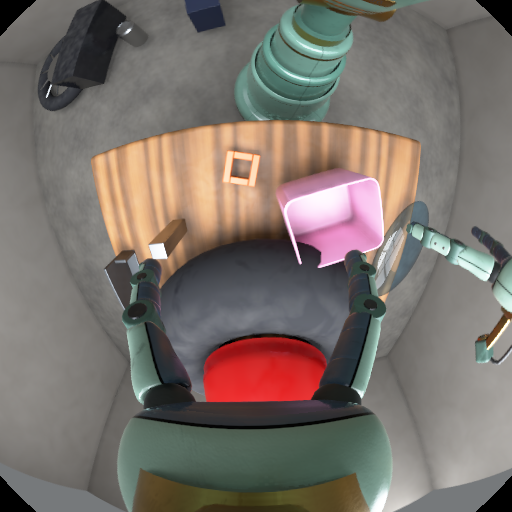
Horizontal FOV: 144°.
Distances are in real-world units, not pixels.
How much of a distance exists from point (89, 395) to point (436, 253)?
377.9cm

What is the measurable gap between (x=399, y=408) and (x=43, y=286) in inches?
149.87

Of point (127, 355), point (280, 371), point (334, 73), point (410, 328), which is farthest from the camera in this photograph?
point (127, 355)

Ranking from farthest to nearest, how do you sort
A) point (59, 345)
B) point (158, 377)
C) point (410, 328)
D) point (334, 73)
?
point (410, 328) → point (59, 345) → point (334, 73) → point (158, 377)

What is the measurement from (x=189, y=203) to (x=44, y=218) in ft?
6.239

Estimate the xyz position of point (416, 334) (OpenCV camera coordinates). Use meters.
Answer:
(1.726, 0.844, 1.591)

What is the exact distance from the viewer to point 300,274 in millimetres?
300

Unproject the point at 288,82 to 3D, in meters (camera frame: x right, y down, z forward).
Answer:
(0.087, -0.465, 0.400)

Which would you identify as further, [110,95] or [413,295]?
[413,295]

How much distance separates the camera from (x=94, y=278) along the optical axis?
1.463 metres

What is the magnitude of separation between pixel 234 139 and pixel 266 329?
34.0 cm

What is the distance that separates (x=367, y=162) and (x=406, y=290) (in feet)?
5.790

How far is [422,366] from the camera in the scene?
4.549 ft

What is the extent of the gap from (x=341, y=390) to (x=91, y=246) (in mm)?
1879

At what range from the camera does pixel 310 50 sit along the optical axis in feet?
0.822

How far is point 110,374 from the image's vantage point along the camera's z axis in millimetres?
1752

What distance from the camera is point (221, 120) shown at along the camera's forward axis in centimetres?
92.9

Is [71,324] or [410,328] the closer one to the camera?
[71,324]

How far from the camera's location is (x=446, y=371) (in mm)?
1034

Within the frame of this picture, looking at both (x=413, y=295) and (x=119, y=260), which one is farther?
(x=413, y=295)

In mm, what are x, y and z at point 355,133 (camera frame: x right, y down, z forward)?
(196, -241, 316)

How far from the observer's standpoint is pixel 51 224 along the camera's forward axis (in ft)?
3.864

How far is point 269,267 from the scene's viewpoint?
0.302 m
